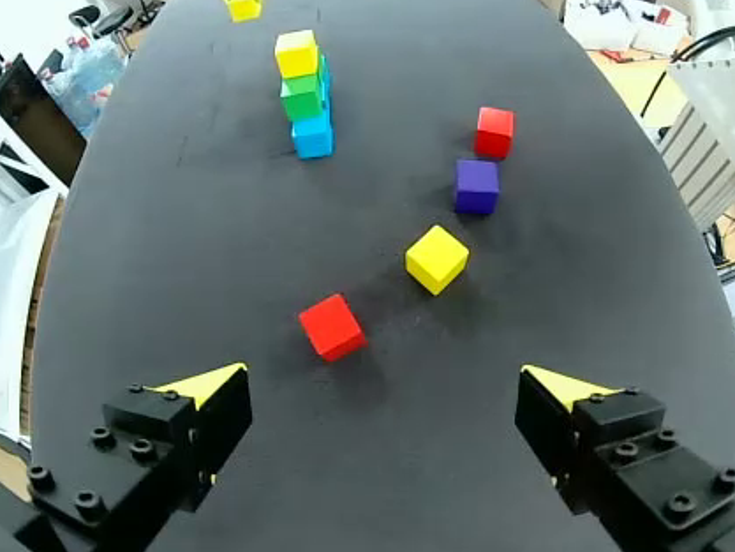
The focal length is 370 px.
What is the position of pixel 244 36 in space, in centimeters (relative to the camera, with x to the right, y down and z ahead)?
(-18.2, -33.6, 42.9)

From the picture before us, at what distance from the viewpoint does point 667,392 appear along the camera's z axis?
0.205 m

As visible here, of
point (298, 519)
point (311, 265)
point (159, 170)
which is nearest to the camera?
point (298, 519)

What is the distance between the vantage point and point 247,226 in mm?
299

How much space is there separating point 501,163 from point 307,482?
293 mm

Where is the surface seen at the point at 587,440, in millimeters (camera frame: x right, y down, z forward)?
(48, 38, 66)

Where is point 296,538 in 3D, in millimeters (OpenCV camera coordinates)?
(-48, 179, 202)

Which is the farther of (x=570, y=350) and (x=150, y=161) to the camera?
(x=150, y=161)

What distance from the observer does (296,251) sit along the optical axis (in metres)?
0.285

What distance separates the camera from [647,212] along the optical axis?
262 millimetres

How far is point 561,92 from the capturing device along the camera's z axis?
325 mm

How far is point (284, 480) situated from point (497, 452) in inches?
5.54

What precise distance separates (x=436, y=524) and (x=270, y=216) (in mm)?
264

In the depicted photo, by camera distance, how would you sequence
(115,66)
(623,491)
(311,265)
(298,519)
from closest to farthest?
(623,491) → (298,519) → (311,265) → (115,66)

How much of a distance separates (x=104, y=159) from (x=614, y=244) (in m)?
0.554

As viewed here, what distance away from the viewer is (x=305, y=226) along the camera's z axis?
292 millimetres

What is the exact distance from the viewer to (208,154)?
1.107 feet

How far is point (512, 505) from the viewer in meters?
0.197

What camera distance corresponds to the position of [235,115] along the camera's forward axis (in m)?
0.356

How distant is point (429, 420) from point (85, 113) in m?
2.297

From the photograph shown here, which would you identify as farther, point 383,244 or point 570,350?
point 383,244

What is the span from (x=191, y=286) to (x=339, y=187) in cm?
14.9

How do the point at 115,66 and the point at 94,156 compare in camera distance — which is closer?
the point at 94,156
